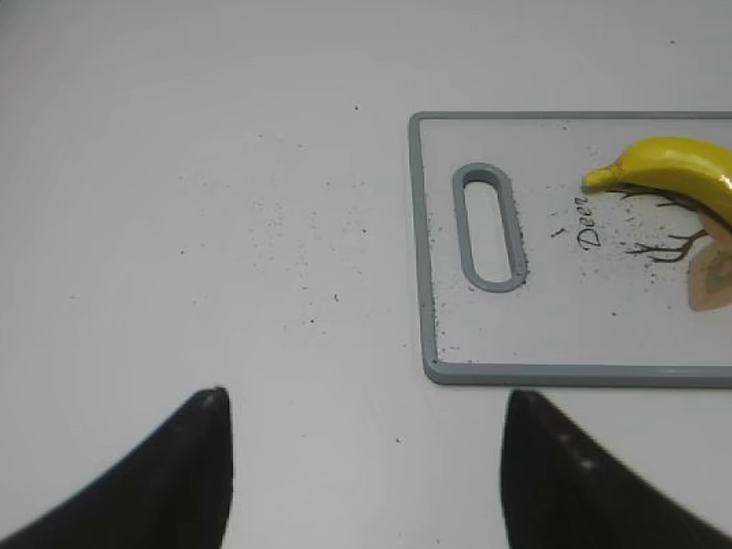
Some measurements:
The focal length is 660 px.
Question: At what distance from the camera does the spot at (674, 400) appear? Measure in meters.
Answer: 0.371 m, roughly.

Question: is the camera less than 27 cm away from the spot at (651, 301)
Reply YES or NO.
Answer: NO

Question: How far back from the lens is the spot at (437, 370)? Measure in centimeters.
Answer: Looks like 37.2 cm.

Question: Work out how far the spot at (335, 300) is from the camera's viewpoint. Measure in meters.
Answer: Its depth is about 0.409 m.

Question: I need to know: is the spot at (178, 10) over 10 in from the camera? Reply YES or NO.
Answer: YES

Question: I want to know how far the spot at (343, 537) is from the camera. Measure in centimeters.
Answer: About 32.4 cm from the camera.

